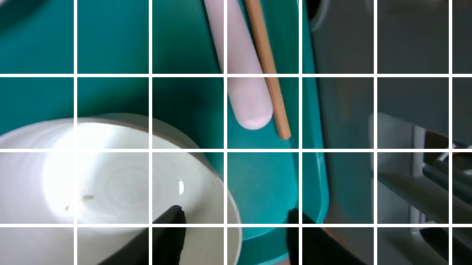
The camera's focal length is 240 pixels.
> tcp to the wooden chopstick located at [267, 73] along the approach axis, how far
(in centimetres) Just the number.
5.9
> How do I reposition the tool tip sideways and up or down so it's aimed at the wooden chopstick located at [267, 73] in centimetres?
right by 1.7, up by 4.4
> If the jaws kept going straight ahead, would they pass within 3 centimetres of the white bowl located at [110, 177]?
no
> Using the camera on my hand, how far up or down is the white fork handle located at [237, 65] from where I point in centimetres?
up by 4.9
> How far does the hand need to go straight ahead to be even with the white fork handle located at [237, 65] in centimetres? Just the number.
5.7
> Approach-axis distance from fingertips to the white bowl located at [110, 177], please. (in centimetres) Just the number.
4.1
